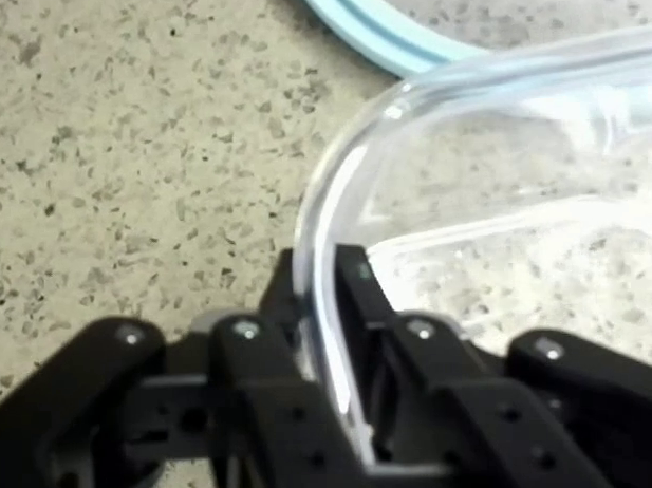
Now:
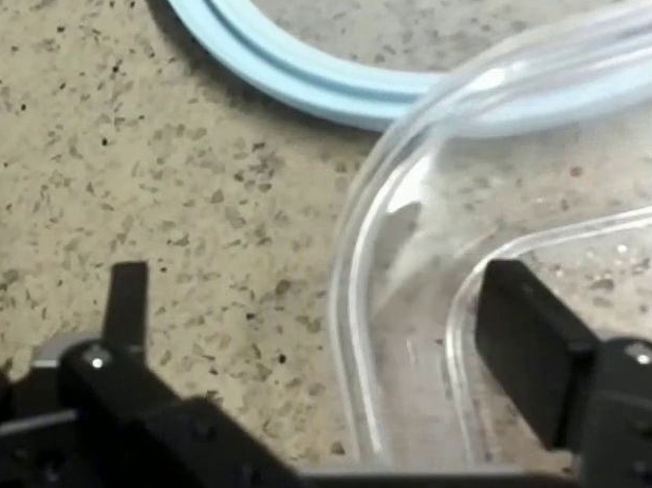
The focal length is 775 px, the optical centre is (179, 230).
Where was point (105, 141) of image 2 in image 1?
[173, 31]
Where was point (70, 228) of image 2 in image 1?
[126, 103]
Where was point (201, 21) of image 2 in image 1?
out of view
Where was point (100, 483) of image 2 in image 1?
on the gripper
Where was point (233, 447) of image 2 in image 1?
on the gripper
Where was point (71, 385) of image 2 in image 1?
on the gripper
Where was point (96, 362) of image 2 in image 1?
on the gripper
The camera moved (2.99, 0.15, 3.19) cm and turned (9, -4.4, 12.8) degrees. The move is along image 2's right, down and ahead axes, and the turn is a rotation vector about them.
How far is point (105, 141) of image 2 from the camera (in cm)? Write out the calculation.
In image 1: (173, 31)
Lens distortion: small
With the camera's turn undone = (173, 31) rotated by (-9, 4.4, -12.8) degrees = (202, 155)
Parallax in x = 202 - 105 = 97 px
Pixels from centre = 202 - 179 = 23 px
Depth = (focal length * move right - pixels from centre * move ahead) / parallax = (775 * 2.99 - 23 * 3.19) / 97 = (2317.25 - 73.37) / 97 = 2243.88 / 97 = 23.1 cm
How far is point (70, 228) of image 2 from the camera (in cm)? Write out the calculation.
In image 1: (126, 103)
Lens distortion: small
With the camera's turn undone = (126, 103) rotated by (-9, 4.4, -12.8) degrees = (173, 233)
Parallax in x = 173 - 70 = 103 px
Pixels from centre = 173 - 179 = -6 px
Depth = (focal length * move right - pixels from centre * move ahead) / parallax = (775 * 2.99 - (-6) * 3.19) / 103 = (2317.25 - (-19.14)) / 103 = 2336.39 / 103 = 22.7 cm
